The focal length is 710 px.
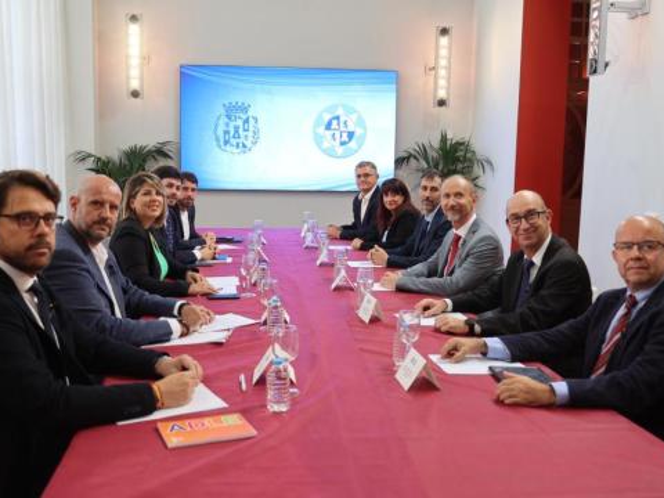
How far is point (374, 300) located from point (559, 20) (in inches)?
217

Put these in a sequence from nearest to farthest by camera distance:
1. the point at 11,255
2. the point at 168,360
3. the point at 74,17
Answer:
1. the point at 11,255
2. the point at 168,360
3. the point at 74,17

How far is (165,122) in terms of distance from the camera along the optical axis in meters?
8.57

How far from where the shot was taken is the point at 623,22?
539 centimetres

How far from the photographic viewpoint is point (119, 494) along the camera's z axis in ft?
4.62

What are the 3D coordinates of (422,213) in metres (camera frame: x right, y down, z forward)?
(0.77, -0.30, 6.09)

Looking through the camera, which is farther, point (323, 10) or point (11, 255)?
point (323, 10)

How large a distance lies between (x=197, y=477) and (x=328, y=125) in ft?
25.0

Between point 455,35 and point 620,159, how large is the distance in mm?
4102

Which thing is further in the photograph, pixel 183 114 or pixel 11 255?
pixel 183 114

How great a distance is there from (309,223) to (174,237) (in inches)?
45.6

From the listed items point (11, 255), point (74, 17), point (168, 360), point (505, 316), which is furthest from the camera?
point (74, 17)

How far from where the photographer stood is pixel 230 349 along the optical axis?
2.51 metres

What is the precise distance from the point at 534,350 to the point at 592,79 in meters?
4.05

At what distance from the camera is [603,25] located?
5.11 m

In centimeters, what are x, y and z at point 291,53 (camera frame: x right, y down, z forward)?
(-50, -238, 869)

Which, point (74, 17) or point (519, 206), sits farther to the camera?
point (74, 17)

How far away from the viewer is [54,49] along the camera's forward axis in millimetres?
7490

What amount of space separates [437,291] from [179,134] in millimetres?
5604

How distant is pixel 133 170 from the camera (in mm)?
8231

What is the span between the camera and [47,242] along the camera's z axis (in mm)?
1867

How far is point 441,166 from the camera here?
28.4 feet

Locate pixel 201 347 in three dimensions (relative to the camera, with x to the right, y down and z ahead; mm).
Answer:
(-466, 352, 2534)
